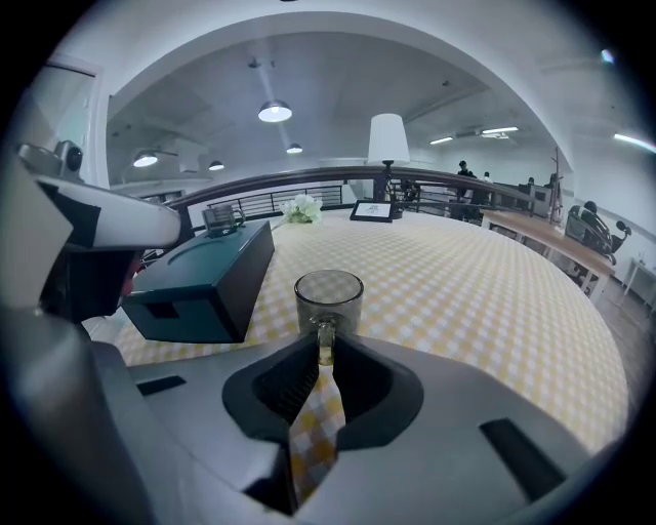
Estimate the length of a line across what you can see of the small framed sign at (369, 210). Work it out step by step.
Physical size ~ 13.5 cm
Edge pixels: (353, 210), (391, 212)
Apparent size = sqrt((391 - 353)**2 + (212 - 210)**2) = 38 px
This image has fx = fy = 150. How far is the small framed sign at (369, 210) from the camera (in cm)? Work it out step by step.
Depth = focal length * physical size / apparent size = 150 * 13.5 / 38 = 53.3 cm
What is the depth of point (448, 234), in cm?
35.5
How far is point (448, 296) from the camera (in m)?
0.152
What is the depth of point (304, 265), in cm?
25.4
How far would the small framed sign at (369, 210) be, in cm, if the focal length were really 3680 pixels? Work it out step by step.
Depth = focal length * physical size / apparent size = 3680 * 13.5 / 38 = 1307.4 cm
